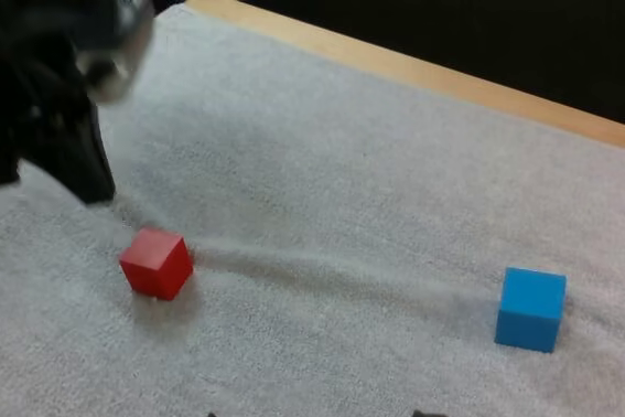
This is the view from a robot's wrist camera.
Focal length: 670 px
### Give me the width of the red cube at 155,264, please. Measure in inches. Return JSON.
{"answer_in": 2.1}

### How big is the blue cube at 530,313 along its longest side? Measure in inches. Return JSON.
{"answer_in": 2.1}

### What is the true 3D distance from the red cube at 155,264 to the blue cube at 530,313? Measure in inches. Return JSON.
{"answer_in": 10.9}

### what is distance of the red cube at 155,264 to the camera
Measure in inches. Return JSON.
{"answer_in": 20.7}

